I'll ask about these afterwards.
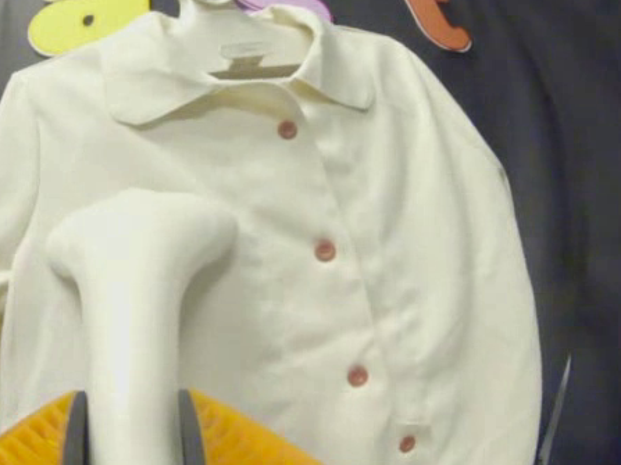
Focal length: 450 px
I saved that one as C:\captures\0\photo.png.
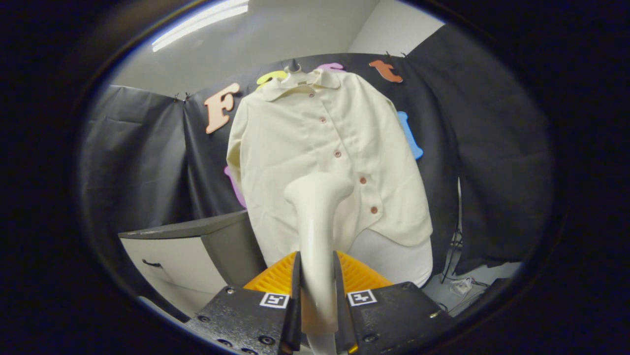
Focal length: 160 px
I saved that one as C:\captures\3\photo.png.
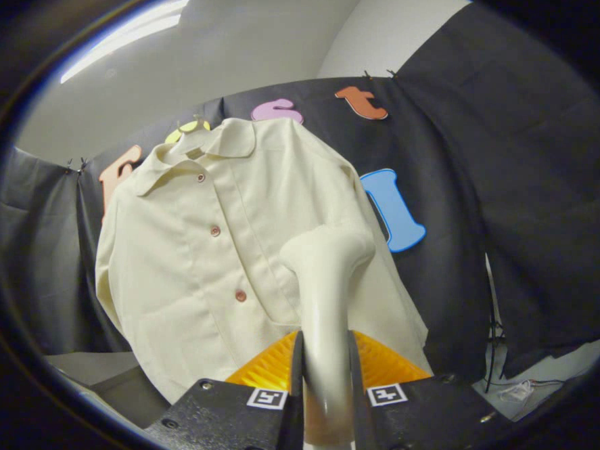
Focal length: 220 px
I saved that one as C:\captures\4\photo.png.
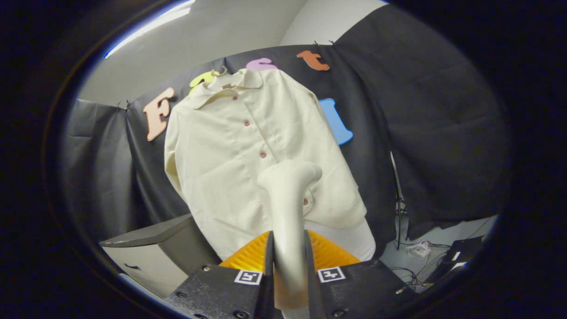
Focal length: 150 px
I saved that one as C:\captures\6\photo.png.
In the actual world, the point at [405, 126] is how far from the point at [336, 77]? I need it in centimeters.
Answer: Approx. 57.6 cm
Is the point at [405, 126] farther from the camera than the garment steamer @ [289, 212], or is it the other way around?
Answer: The point at [405, 126]
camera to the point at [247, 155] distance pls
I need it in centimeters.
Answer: Approx. 35.0 cm
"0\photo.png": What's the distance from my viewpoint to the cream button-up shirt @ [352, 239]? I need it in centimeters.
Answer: Approx. 32.4 cm
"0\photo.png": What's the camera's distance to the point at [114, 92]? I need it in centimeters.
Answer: Approx. 28.2 cm
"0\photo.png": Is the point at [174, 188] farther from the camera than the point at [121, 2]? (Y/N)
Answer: N
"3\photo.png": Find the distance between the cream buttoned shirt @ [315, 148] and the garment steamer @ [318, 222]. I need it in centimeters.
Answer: Approx. 23.8 cm
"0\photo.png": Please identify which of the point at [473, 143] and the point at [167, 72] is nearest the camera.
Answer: The point at [167, 72]
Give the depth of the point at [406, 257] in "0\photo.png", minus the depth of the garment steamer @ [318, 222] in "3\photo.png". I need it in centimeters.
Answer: 18.9 cm
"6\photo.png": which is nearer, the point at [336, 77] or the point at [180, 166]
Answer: The point at [180, 166]
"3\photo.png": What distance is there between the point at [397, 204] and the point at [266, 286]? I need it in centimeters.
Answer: Approx. 31.9 cm
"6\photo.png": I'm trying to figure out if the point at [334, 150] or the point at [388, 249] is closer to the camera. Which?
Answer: The point at [334, 150]
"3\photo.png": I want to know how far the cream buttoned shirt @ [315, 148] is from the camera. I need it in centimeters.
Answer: Approx. 34.9 cm
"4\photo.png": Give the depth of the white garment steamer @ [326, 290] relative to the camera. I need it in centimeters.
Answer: Approx. 14.7 cm
